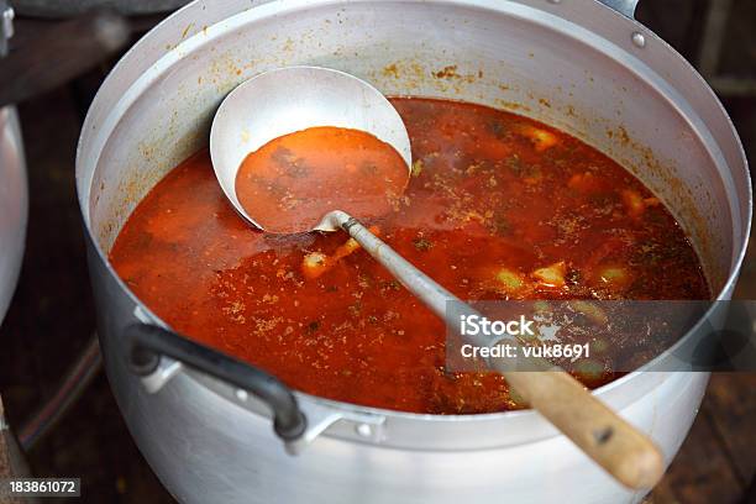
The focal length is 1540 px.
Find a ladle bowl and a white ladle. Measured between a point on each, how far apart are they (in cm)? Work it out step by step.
Ladle bowl: at (294, 114), depth ≈ 110.1 cm
White ladle: at (381, 119), depth ≈ 109.6 cm
Gap across the image ≈ 6.2 cm
Depth gap = 110.1 − 109.6 = 0.5 cm
Distance = √(gap across the image² + depth gap²) = √(6.2² + 0.5²) = 6.2 cm
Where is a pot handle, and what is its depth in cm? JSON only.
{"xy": [215, 367], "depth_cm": 76.0}
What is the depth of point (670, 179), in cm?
105.6
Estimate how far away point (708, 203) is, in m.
1.001
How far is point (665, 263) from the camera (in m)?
1.029
